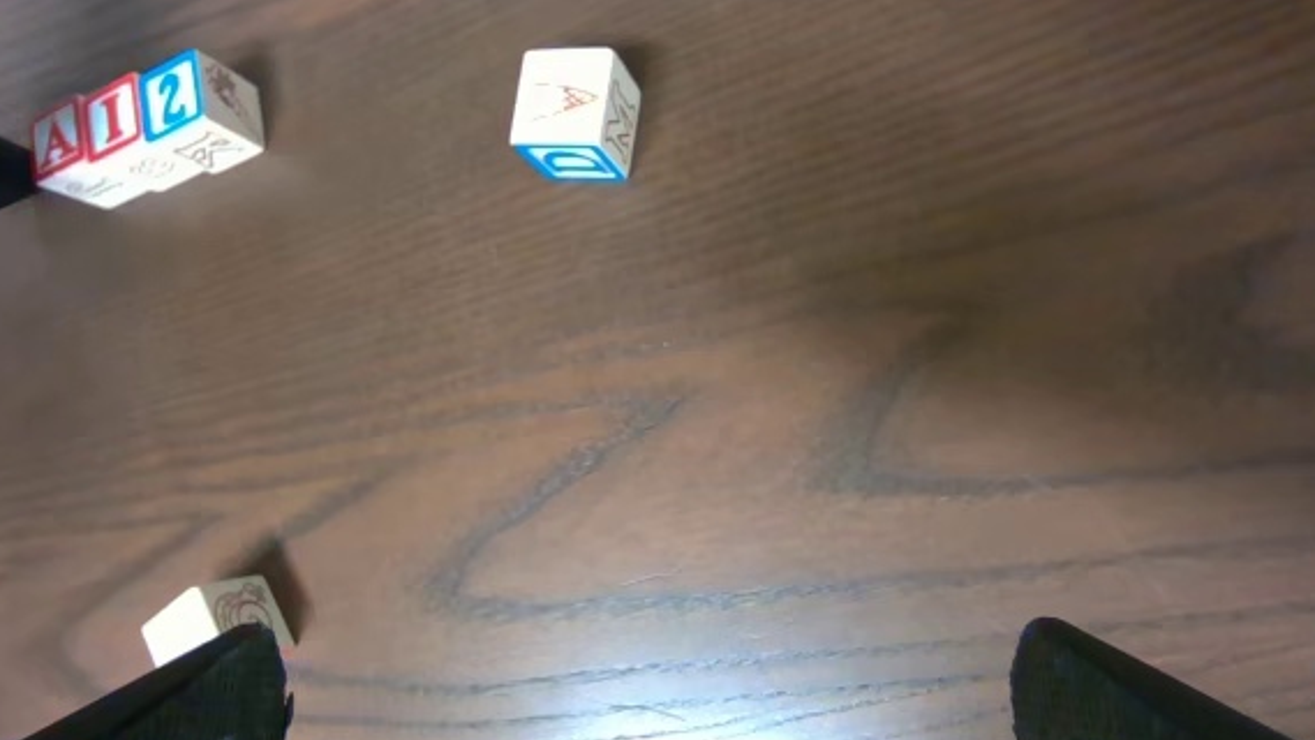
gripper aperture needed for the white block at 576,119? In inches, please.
1.5 in or so.

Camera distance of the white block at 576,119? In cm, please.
About 22.3 cm.

